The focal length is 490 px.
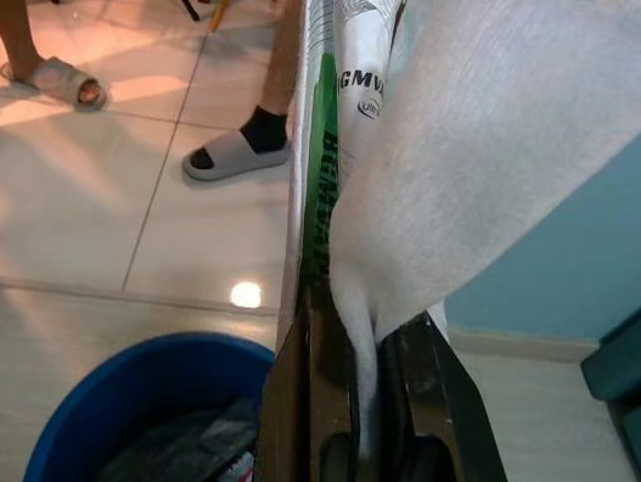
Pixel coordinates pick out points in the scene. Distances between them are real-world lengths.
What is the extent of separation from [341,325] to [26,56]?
127.4 cm

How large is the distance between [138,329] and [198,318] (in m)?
0.10

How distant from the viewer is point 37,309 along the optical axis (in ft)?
2.76

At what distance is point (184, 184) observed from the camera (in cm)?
105.3

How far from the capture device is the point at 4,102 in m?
1.08

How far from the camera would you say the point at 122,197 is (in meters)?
0.99

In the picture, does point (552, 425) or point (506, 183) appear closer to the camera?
point (506, 183)

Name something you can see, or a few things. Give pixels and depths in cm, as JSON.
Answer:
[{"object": "printed packet", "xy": [324, 94], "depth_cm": 11.9}, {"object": "white tissue", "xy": [499, 116], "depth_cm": 6.0}]

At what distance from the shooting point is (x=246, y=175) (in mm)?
1108

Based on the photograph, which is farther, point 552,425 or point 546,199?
point 552,425

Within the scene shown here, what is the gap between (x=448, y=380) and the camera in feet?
0.23

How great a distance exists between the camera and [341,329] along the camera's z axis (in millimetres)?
72

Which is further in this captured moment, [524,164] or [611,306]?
[611,306]

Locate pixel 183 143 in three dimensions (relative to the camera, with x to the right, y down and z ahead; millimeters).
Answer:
(-317, -227, 1129)

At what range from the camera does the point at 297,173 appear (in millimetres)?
114

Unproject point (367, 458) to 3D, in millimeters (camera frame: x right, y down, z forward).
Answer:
(7, 32, 75)

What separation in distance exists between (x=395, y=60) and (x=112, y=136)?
111.7 cm

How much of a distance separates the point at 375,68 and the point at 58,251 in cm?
93.1
